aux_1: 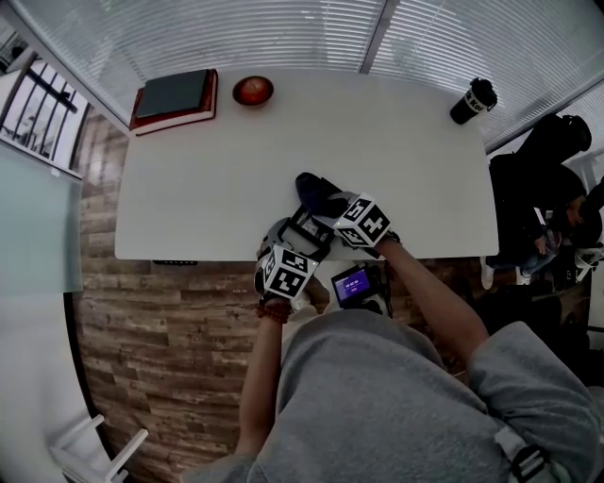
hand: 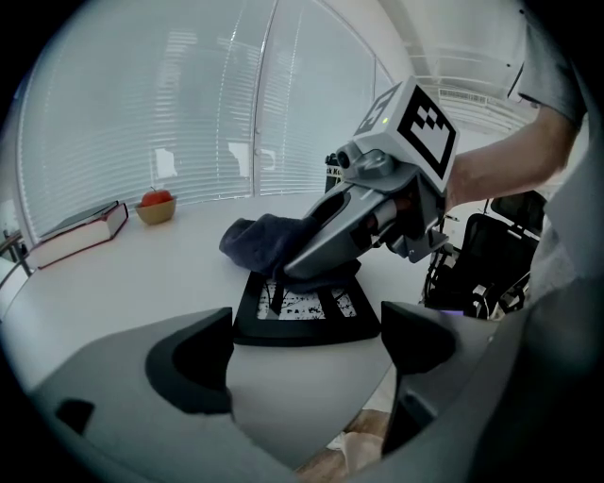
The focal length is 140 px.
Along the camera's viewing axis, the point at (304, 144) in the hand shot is 0.713 m out.
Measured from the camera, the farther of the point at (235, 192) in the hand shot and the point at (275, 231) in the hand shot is the point at (235, 192) in the hand shot.
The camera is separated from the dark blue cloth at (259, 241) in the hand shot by 0.132 m.
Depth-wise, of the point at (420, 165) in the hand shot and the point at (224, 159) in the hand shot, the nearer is the point at (420, 165) in the hand shot.
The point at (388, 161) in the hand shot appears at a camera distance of 0.107 m.
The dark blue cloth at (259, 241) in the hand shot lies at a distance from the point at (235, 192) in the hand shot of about 0.560 m.
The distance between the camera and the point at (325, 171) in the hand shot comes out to 0.888 m.
